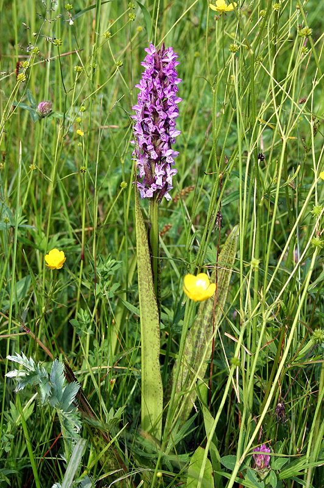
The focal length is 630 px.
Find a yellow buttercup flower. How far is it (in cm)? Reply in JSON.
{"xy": [198, 287], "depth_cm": 40.5}
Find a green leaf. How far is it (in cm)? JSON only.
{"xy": [148, 332], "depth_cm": 45.7}
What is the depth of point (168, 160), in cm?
46.6
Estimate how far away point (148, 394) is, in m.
0.464
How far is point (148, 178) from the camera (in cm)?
47.1
